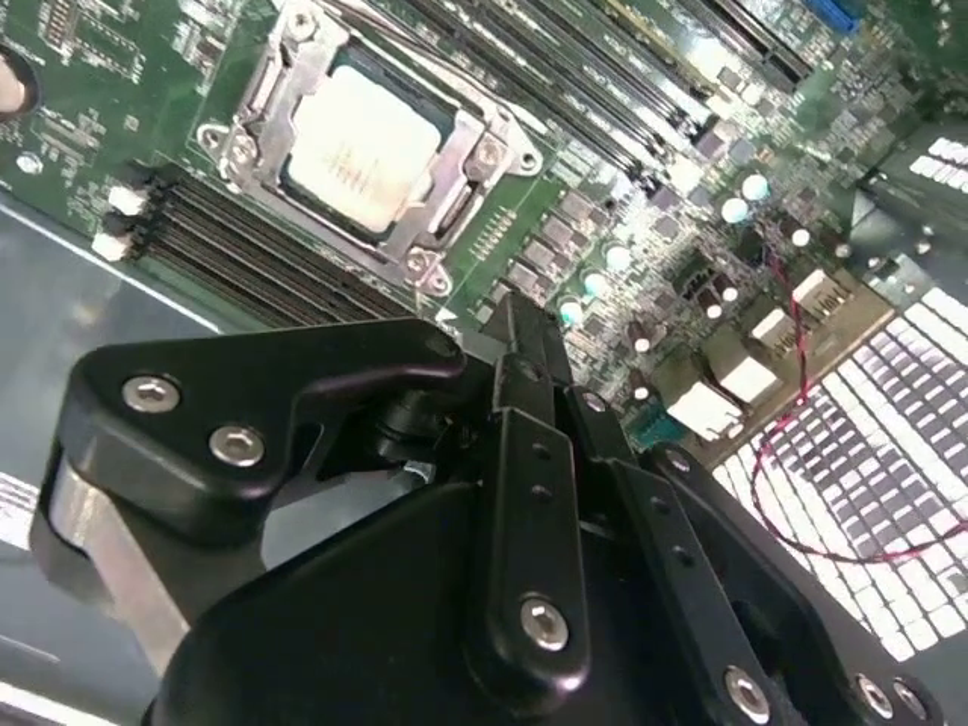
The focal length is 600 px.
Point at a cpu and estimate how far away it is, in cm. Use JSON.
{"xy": [360, 147], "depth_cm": 19.9}
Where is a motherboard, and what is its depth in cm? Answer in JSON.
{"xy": [636, 227], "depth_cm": 21.6}
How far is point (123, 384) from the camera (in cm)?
6.9
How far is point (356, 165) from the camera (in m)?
0.20
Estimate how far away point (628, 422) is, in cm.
26.0
